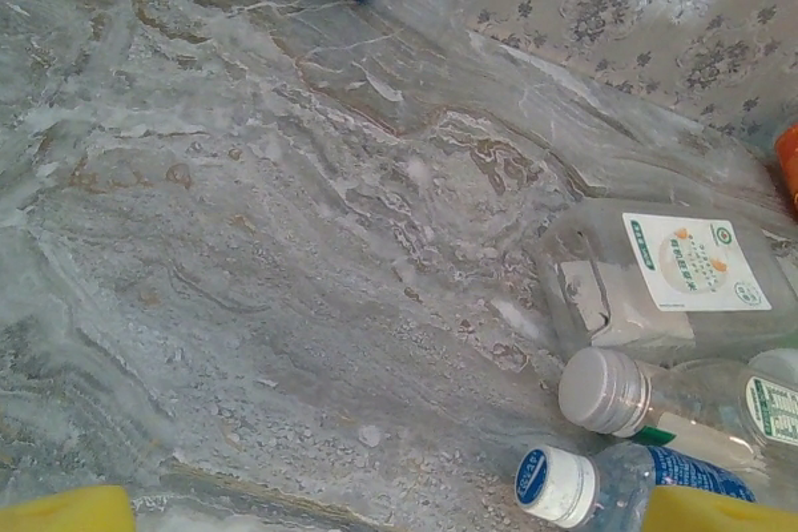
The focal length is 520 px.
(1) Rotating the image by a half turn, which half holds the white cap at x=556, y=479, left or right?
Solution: left
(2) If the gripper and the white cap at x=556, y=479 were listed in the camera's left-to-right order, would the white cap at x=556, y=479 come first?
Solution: no
